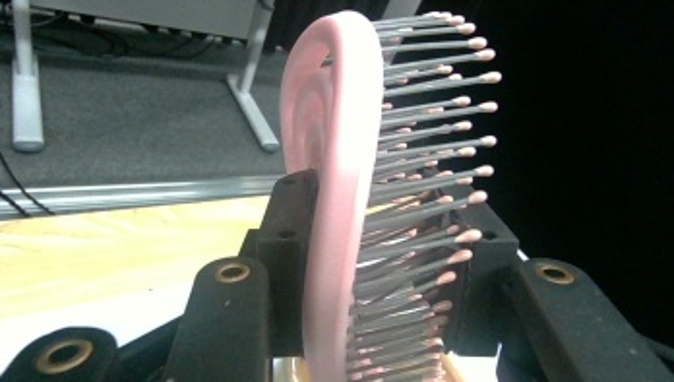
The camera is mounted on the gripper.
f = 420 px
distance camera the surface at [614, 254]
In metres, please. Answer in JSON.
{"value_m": 0.994}
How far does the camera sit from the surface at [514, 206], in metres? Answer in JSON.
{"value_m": 1.208}
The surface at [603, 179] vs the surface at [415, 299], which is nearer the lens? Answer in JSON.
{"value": "surface at [415, 299]"}
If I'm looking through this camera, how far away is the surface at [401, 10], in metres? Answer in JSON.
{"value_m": 2.350}
